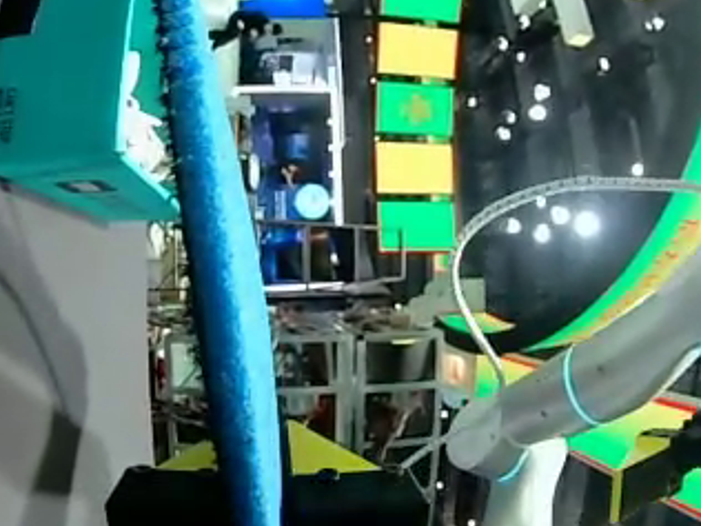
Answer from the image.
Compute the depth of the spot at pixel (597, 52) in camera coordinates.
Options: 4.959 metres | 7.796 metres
4.959 metres
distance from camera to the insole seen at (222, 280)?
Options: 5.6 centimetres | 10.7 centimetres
5.6 centimetres
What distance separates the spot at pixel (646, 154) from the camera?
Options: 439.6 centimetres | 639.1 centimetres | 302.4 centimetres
439.6 centimetres
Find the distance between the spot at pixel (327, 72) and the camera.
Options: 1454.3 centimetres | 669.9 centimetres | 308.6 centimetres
669.9 centimetres
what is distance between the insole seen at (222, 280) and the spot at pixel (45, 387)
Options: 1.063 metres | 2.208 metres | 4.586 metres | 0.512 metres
0.512 metres
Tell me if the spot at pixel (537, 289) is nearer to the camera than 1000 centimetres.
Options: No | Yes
Yes
